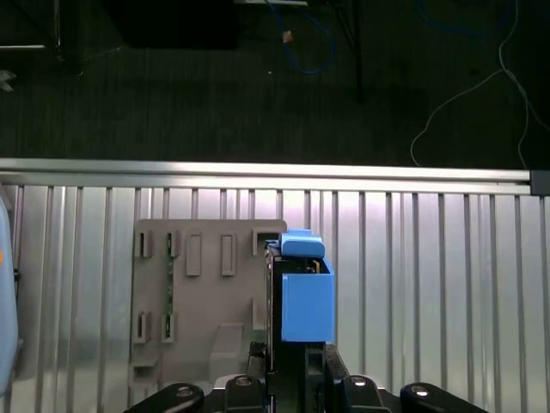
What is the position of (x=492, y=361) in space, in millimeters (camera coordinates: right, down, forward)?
(315, 219, 487)

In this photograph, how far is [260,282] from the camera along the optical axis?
46.4 centimetres

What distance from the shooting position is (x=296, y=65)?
133.5cm

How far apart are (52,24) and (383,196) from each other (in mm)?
1433

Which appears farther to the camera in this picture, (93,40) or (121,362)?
(93,40)

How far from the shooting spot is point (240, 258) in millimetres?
464

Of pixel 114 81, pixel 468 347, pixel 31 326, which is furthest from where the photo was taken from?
pixel 114 81

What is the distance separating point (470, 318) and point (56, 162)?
628mm

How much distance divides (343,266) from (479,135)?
1201mm

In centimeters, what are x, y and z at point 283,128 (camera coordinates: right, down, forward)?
(3.0, -31.9, 132.1)

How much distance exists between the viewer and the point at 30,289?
0.453m

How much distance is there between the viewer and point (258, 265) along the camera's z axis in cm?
46.5

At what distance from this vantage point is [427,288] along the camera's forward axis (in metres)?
0.488

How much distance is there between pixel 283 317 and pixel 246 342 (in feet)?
1.198

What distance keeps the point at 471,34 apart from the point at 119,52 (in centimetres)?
142.3

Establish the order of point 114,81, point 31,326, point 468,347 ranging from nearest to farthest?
point 31,326
point 468,347
point 114,81

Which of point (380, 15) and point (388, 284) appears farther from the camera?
point (380, 15)

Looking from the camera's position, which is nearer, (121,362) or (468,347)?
(121,362)

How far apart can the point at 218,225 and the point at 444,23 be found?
1.434 m

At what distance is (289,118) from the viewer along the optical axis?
1324 mm

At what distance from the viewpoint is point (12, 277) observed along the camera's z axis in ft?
1.377

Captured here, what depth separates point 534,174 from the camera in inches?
19.82

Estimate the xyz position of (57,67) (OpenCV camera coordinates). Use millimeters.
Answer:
(-847, -555, 1304)
